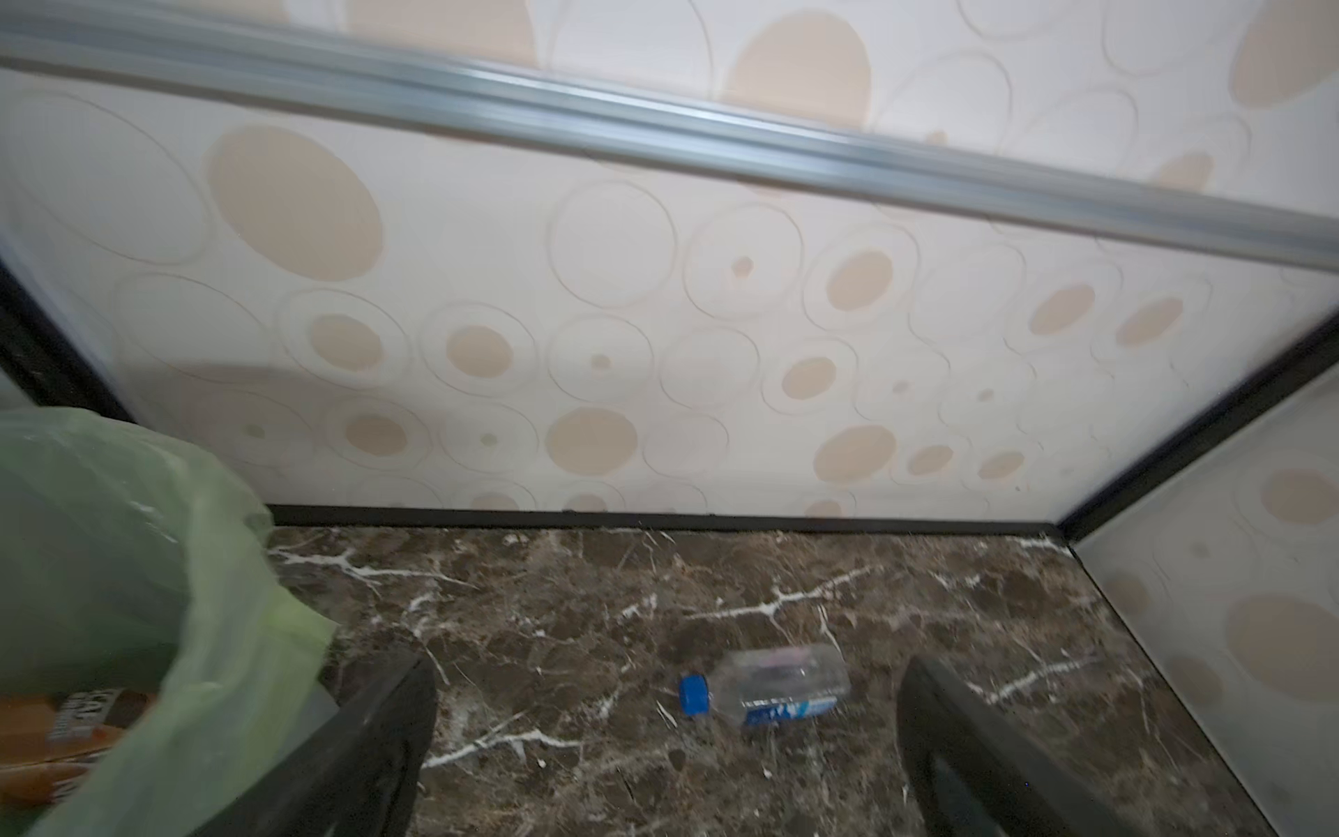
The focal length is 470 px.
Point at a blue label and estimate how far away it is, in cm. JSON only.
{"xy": [811, 707], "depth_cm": 43.8}
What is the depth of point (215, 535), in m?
0.19
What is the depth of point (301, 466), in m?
0.51
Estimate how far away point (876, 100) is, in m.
0.32
